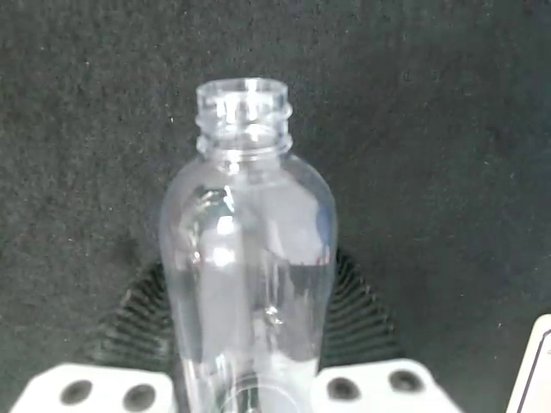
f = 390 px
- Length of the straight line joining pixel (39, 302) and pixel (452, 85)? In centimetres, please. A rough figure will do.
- 22 cm
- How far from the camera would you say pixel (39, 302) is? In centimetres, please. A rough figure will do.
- 19 cm
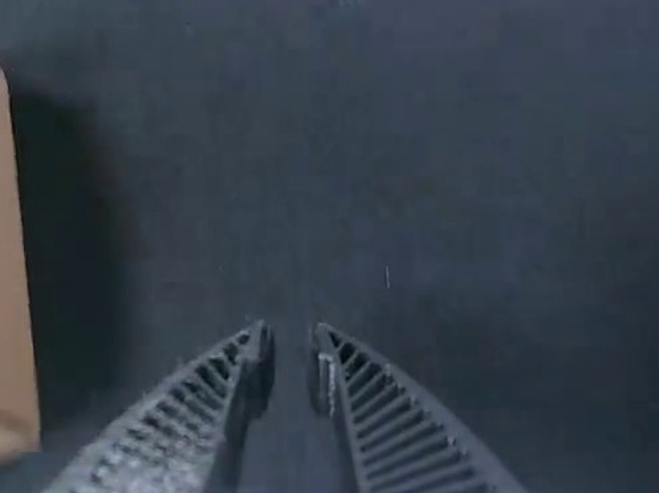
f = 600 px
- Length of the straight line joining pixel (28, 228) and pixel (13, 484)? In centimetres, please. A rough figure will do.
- 8 cm
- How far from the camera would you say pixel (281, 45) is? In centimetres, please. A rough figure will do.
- 23 cm
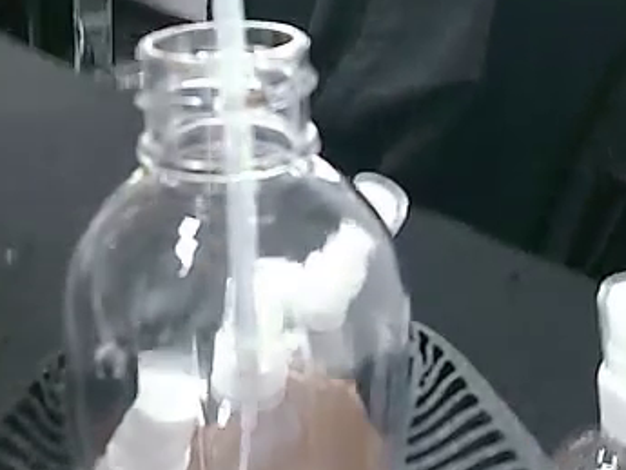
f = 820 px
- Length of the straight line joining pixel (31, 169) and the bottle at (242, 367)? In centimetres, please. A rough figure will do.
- 41 cm
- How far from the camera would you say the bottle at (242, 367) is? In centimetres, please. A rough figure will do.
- 10 cm
